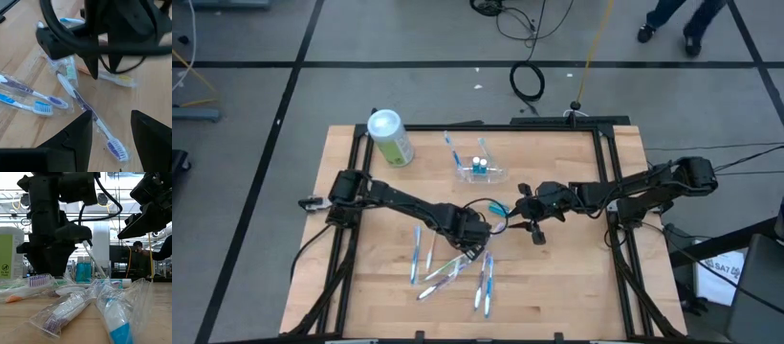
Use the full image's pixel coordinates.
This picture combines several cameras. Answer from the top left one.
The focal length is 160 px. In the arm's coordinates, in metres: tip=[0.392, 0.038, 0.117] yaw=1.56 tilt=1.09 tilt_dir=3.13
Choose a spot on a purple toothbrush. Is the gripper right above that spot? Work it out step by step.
Purple toothbrush: at (83, 103)
Going straight down, the gripper lands at: (103, 166)
Gap right in the image ≈ -0.028 m
Gap up in the image ≈ 0.085 m
Image right, in the arm's axes = (cos(yaw), sin(yaw)) = (cos(1.56), sin(1.56)) = (0.011, 1.000)
Image up, in the arm's axes = (-sin(yaw), cos(yaw)) = (-1.000, 0.011)
Move = gap right × image right + gap up × image up = -0.028 × (0.011, 1.000) + 0.085 × (-1.000, 0.011) = (-0.085, -0.027) m
Target = tip + move = (0.392, 0.038) + (-0.085, -0.027) = (0.307, 0.011) m
Length of the move = √((-0.085)² + (-0.027)²) = 0.089 m
Lined up (within 0.02 m)? 0.089 ≥ 0.02, so no
